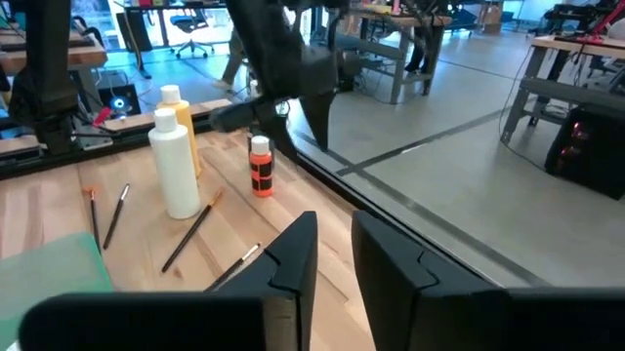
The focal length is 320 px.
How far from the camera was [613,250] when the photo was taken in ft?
5.42

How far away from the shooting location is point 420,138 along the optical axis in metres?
2.70

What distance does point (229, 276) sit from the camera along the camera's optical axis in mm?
390

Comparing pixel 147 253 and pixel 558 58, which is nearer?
pixel 147 253

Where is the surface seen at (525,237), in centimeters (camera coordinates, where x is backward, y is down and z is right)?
(-170.7, 35.3, 116.9)

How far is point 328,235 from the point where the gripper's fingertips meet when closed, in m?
0.36

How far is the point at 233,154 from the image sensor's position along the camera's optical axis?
0.65m

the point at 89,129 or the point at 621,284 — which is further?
the point at 621,284

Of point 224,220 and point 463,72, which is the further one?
point 463,72

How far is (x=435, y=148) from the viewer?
256.9 centimetres

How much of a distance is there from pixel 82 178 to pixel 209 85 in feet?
10.72

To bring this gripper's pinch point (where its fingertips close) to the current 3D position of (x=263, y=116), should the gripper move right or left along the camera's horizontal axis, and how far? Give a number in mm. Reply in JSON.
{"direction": "left", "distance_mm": 61}

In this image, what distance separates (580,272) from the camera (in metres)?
1.52

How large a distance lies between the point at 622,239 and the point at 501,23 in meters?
4.78

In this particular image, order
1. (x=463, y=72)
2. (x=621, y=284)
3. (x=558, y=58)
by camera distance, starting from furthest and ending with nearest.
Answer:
(x=463, y=72), (x=558, y=58), (x=621, y=284)

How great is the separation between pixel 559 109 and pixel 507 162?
0.80m

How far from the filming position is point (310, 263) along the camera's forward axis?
0.07 metres

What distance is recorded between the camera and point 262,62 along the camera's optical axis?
32.7cm

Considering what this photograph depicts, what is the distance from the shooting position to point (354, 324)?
0.34 metres

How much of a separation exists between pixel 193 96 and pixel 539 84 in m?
3.07

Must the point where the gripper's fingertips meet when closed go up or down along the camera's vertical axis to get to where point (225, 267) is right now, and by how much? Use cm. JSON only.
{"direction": "down", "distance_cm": 10.2}

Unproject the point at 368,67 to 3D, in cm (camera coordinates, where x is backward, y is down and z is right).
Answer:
(-364.7, -120.6, 66.8)

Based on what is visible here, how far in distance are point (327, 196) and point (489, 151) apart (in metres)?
2.46

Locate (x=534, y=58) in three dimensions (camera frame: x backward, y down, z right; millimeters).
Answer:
(-2415, -881, 1725)

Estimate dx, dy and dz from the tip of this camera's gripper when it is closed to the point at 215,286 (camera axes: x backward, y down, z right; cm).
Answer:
(-26.7, 11.7, -12.4)

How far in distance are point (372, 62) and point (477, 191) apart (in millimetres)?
2096

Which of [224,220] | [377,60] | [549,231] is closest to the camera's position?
[224,220]
